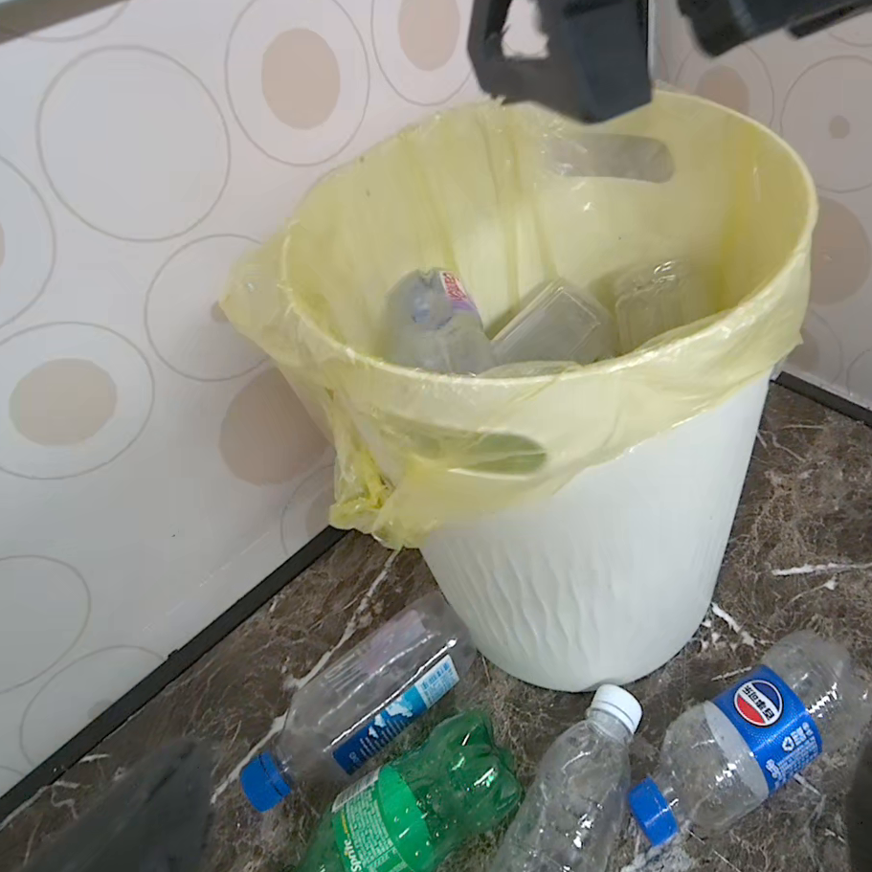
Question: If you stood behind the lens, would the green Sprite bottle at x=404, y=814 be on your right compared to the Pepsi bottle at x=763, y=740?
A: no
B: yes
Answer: A

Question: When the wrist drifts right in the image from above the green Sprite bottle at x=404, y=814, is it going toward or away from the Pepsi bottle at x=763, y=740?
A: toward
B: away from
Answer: A

